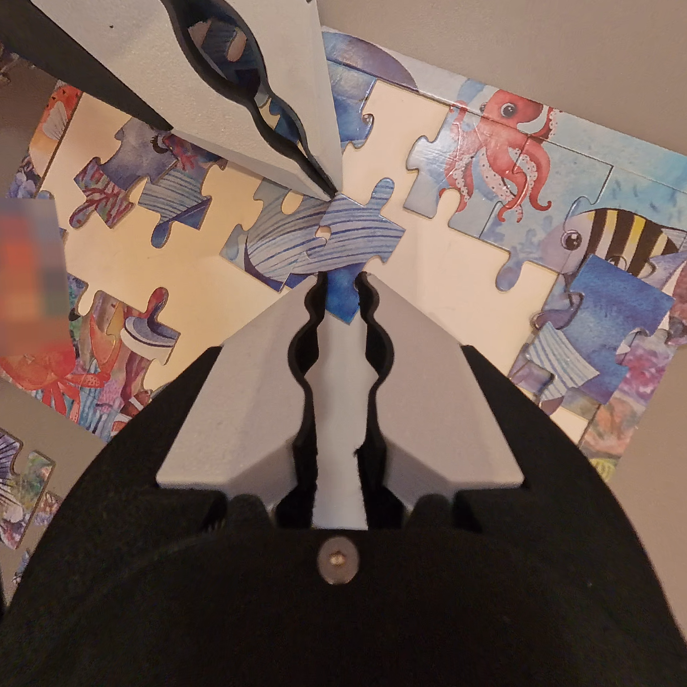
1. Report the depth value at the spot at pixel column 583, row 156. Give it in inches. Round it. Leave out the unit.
5
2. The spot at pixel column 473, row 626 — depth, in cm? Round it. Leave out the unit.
5
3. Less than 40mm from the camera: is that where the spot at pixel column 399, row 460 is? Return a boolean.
false
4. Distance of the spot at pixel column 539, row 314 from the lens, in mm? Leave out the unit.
144
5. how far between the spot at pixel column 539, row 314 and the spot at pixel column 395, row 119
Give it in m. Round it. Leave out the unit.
0.10
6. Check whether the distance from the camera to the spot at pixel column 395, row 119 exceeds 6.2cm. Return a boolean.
true
